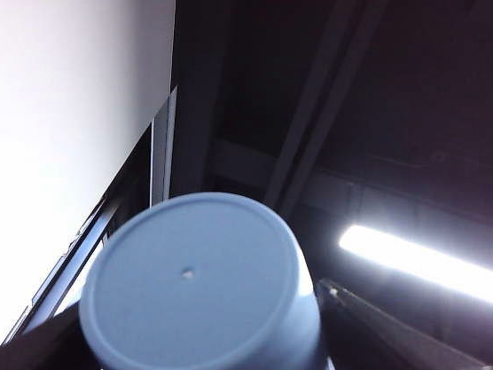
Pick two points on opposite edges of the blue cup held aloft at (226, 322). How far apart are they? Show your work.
True size ≈ 5.3 cm
Edges: (98, 360), (315, 296)
Apparent size = √((315 − 98)² + (360 − 296)²) = 226 px
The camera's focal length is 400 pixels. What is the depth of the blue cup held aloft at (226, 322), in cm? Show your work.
Depth = focal length × true size / apparent size = 400 × 5.3 / 226 = 9.4 cm
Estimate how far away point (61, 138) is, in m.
1.148
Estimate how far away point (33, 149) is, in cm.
103.5
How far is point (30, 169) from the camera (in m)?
1.058
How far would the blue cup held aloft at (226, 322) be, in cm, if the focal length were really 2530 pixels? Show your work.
Depth = focal length × true size / apparent size = 2530 × 5.3 / 226 = 59.3 cm
